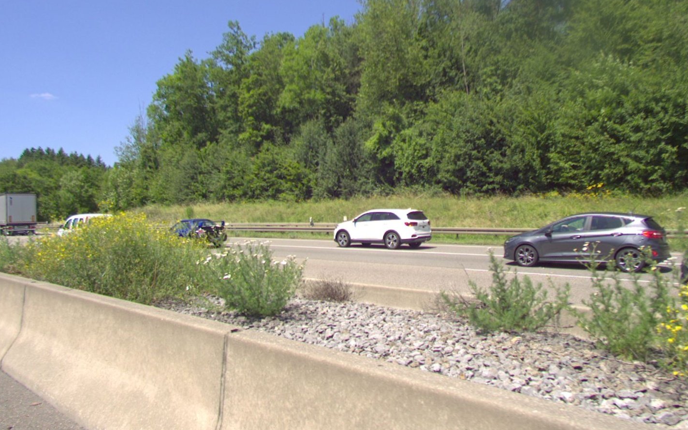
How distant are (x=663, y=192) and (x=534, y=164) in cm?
629

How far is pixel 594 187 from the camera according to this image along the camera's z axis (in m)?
25.7

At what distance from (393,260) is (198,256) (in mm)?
11320

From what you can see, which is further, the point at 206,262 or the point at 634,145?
the point at 634,145

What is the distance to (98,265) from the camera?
511cm

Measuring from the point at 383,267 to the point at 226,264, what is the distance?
29.2 feet

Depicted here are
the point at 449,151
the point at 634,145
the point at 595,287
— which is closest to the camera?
the point at 595,287

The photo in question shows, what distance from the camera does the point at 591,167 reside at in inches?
1036

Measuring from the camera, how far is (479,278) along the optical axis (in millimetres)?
10947

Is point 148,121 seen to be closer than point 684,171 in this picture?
No

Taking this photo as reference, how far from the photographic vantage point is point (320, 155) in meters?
39.9

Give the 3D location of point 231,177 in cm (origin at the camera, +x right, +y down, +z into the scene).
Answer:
(-1084, -348, 4661)

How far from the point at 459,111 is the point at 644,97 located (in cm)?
1113

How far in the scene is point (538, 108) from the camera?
2773cm

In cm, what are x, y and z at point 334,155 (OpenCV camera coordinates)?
(-74, -468, 3902)

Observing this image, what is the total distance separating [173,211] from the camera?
50.5 meters

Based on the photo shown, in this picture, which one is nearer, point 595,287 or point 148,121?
point 595,287

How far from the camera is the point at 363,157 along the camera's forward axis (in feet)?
124

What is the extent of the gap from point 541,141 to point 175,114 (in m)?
53.1

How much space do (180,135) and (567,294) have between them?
58451mm

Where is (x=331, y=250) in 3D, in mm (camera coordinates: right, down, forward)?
(-563, 1530, 21205)

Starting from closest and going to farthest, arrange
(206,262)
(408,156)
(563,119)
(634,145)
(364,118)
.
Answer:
1. (206,262)
2. (634,145)
3. (563,119)
4. (408,156)
5. (364,118)

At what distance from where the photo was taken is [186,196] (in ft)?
169
